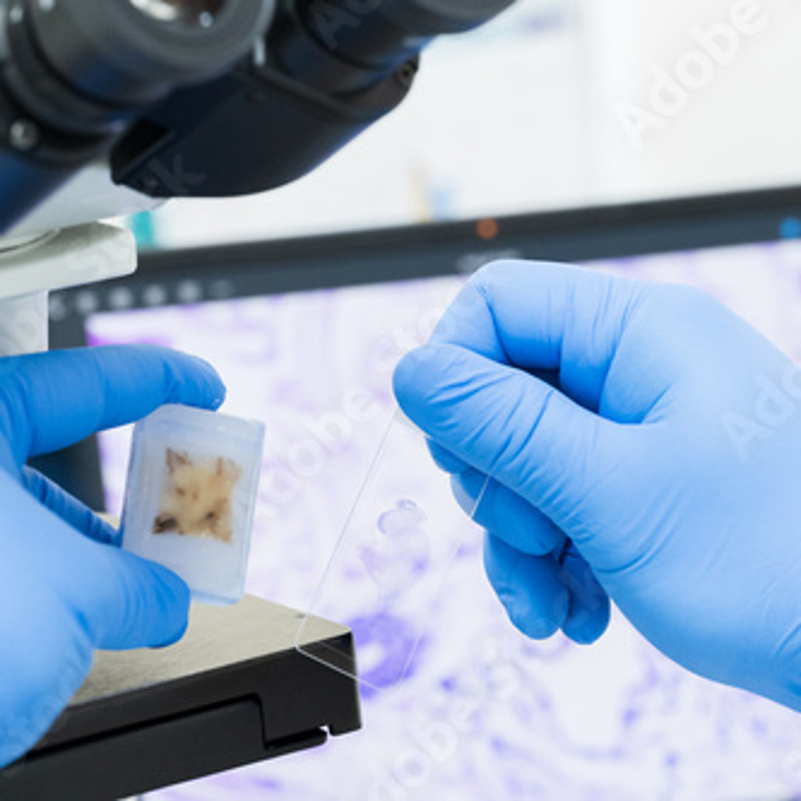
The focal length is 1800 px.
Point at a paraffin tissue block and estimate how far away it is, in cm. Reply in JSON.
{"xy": [196, 496], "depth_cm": 35.8}
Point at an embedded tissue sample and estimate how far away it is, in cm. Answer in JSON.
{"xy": [198, 496], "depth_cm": 35.8}
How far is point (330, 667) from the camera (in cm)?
35.6
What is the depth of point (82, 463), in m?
0.532
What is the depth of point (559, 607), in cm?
43.6
